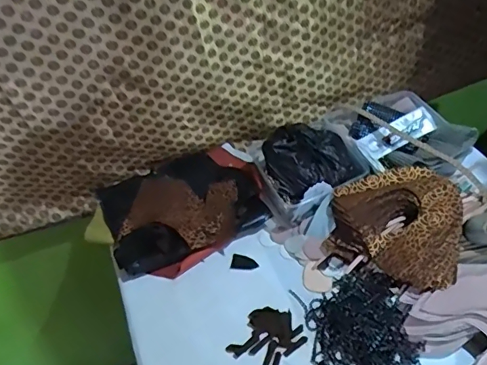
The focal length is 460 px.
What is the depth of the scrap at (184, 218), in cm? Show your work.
Edges: (125, 218), (235, 224)
True size ≈ 18.6 cm
Size in the image = √((235 − 125)² + (224 − 218)²) = 110 px
Depth = focal length × true size ÷ size in the image = 460 × 18.6 ÷ 110 = 77.8 cm
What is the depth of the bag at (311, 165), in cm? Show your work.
Edges: (268, 176), (342, 139)
True size ≈ 13.7 cm
Size in the image = √((342 − 268)² + (176 − 139)²) = 83 px
Depth = focal length × true size ÷ size in the image = 460 × 13.7 ÷ 83 = 75.9 cm
